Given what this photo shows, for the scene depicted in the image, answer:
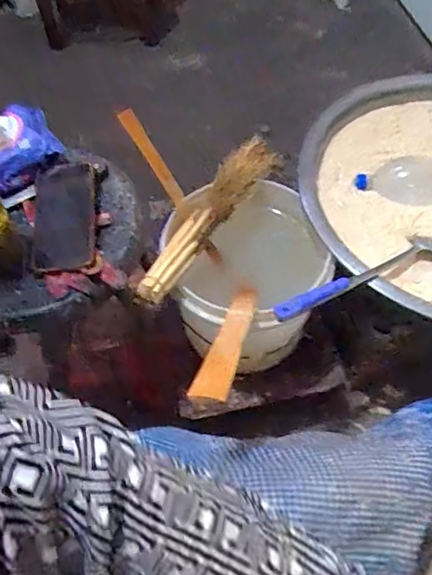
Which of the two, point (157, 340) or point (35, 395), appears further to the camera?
point (157, 340)

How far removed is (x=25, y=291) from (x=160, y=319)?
490 millimetres

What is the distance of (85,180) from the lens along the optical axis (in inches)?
28.11

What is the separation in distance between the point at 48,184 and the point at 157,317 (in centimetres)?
46.4

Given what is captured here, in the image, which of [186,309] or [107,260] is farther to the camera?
[186,309]

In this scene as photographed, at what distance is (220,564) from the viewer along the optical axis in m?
0.305

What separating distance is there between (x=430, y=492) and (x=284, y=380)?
1.443 feet

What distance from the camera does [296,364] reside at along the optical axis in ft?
2.953

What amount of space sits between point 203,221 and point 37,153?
243 millimetres

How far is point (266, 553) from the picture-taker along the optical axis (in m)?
0.317

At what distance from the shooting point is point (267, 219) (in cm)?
83.3

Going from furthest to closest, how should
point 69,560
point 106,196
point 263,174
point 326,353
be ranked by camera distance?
point 326,353
point 263,174
point 106,196
point 69,560

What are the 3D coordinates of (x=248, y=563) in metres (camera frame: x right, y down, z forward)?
(0.020, 0.166, 0.309)

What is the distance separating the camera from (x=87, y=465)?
0.284m

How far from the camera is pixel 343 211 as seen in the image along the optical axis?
31.86 inches

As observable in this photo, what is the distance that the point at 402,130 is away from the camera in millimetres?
898

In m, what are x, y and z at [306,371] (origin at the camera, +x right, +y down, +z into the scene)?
(0.161, 0.150, 0.906)

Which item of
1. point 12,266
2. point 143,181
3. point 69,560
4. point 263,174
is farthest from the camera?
point 143,181

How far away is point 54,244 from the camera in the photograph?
2.273 feet

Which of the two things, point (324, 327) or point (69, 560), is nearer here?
point (69, 560)

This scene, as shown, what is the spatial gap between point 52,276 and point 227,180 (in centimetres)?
29.8

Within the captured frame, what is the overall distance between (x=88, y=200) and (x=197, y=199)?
0.168 m

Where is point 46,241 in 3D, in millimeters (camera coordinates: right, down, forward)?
(-228, -62, 691)
